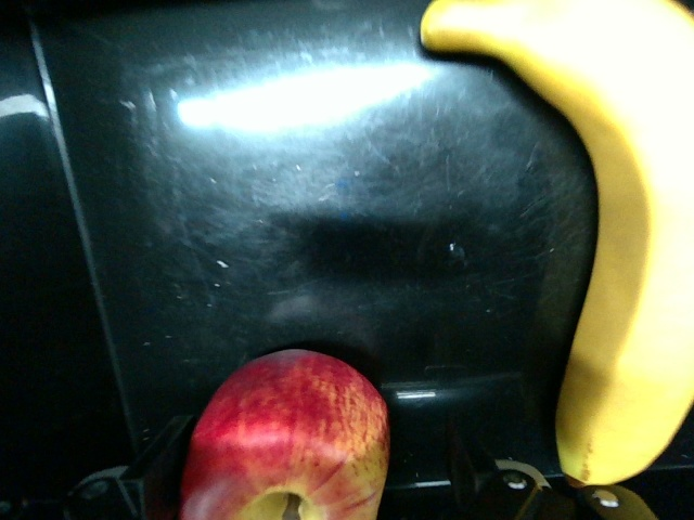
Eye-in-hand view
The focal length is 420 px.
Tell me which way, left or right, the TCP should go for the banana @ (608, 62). right
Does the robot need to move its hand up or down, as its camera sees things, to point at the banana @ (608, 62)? up
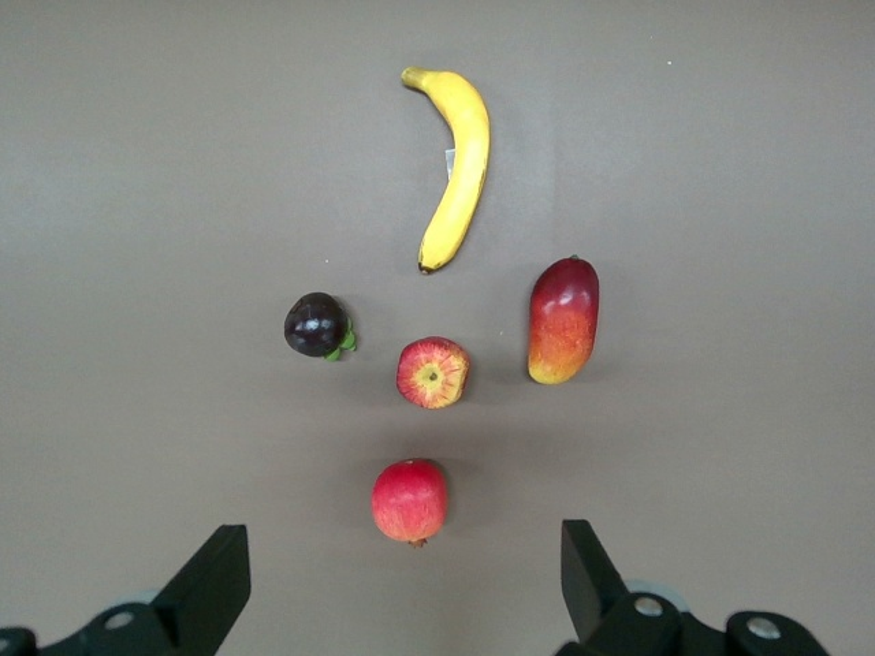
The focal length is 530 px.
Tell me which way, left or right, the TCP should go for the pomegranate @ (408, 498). left
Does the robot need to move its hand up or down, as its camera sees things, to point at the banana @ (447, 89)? up
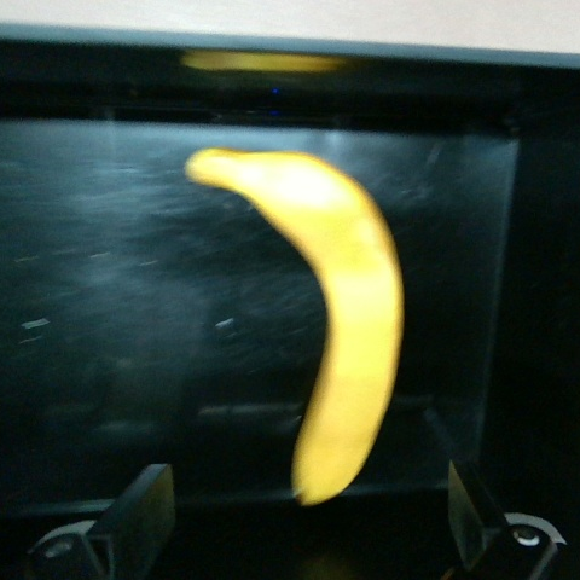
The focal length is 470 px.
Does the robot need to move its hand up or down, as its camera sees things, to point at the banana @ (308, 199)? up
